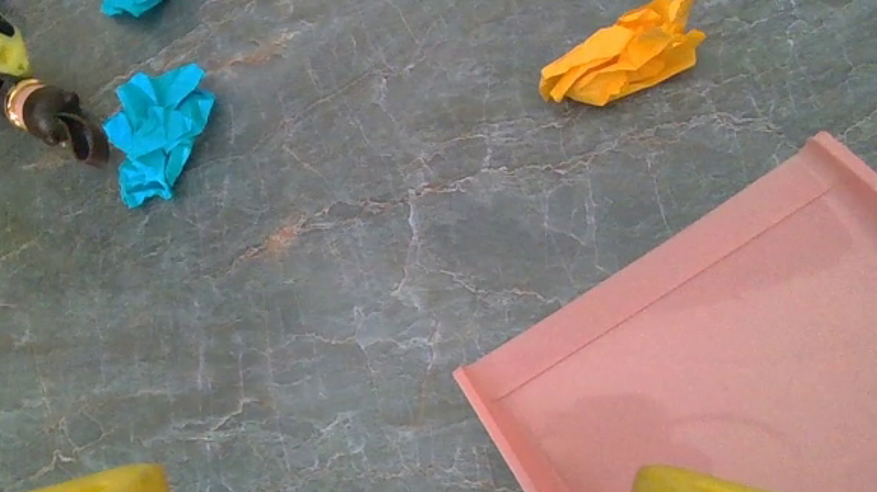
the blue scrap depth value: 26.9 centimeters
the blue scrap grip opening: 4.5 centimeters
